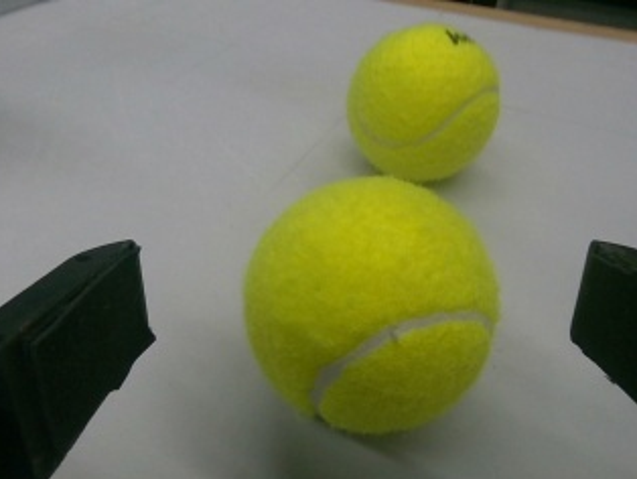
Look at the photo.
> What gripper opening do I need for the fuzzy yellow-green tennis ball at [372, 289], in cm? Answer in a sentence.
A gripper closing on the fuzzy yellow-green tennis ball at [372, 289] needs an opening of about 5.9 cm.
